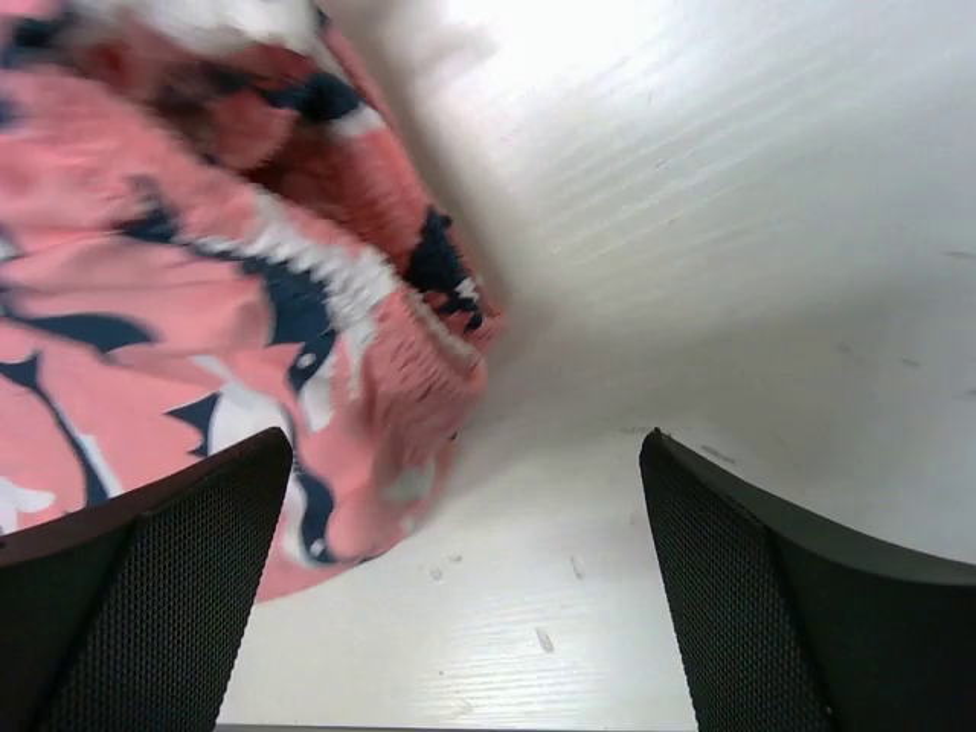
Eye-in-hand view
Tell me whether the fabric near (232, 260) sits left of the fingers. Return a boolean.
true
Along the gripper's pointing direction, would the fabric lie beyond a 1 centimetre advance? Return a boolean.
true
